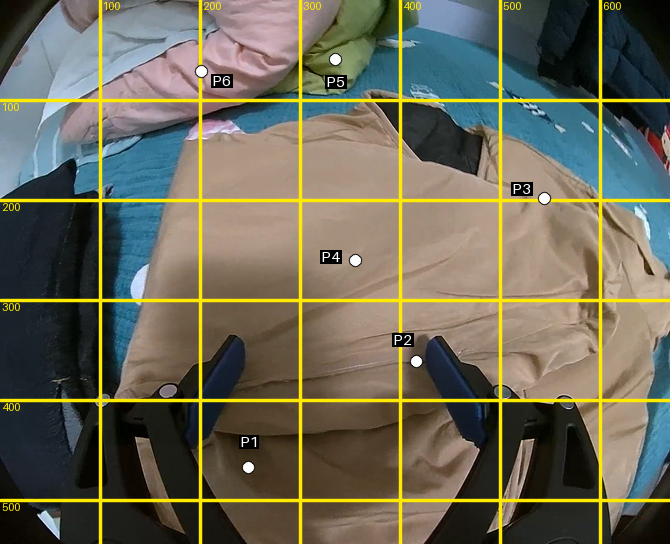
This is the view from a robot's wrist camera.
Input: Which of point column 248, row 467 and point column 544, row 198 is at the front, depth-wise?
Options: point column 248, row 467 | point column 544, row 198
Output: point column 248, row 467
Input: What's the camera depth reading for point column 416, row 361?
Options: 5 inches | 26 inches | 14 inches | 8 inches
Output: 5 inches
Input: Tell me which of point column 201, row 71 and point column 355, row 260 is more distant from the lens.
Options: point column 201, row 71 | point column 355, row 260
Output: point column 201, row 71
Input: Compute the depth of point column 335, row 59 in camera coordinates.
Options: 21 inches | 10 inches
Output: 10 inches
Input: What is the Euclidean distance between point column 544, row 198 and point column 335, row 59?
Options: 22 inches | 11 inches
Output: 11 inches
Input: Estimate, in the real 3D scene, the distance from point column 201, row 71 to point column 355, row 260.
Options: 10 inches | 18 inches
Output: 10 inches
